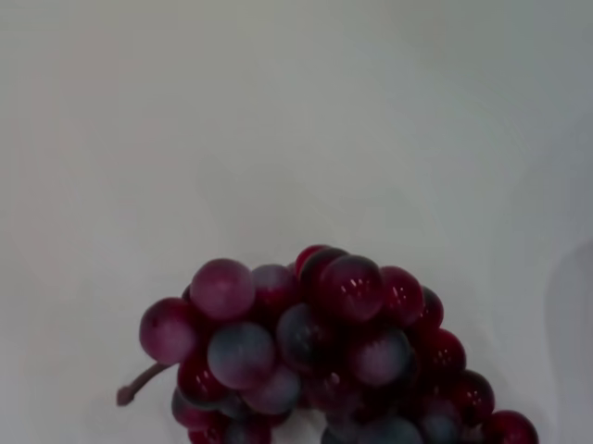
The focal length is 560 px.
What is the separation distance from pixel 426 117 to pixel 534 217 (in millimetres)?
67

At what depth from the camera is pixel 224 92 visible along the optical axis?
0.281 meters

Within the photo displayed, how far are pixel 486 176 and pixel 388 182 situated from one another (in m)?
0.044

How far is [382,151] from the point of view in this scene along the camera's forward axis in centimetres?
26.5

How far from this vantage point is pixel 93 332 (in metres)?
0.252

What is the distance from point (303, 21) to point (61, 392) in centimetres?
21.2

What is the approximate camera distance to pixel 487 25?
281 millimetres

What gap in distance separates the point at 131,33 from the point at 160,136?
0.211 ft

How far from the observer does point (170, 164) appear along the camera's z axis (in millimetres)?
270

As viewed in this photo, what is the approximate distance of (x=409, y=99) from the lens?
0.896ft

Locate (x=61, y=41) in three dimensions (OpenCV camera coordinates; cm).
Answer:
(-12.0, -9.6, 29.8)

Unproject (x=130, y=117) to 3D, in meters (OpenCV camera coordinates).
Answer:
(-0.079, -0.053, 0.279)

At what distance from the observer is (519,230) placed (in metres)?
0.251

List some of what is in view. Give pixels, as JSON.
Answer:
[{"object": "grape", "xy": [324, 351]}]

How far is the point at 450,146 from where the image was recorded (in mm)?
264
